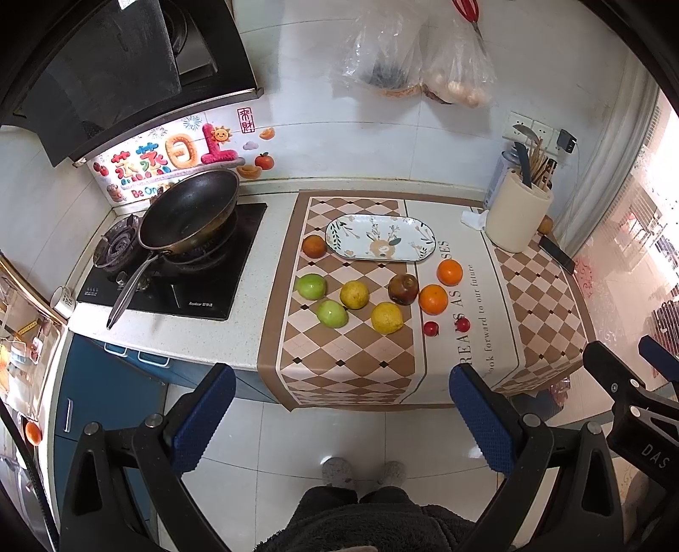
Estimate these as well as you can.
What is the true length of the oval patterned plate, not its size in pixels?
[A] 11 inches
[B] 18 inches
A
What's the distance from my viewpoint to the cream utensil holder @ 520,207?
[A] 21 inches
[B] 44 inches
A
